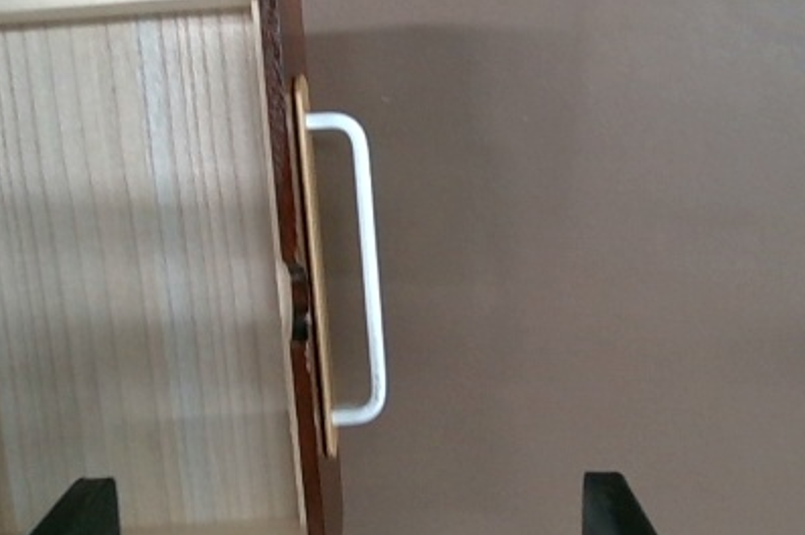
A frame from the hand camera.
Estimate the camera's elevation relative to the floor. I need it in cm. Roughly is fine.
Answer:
roughly 54 cm
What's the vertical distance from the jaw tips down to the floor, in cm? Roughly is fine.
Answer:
roughly 39 cm
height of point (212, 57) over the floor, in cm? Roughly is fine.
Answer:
roughly 14 cm
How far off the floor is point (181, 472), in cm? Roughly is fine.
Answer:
roughly 14 cm
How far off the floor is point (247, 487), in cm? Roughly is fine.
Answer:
roughly 14 cm
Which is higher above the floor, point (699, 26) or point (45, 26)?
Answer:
point (45, 26)
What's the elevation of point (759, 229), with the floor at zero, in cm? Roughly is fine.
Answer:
roughly 0 cm
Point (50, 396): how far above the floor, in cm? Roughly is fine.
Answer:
roughly 14 cm
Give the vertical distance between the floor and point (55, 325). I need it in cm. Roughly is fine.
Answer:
roughly 14 cm
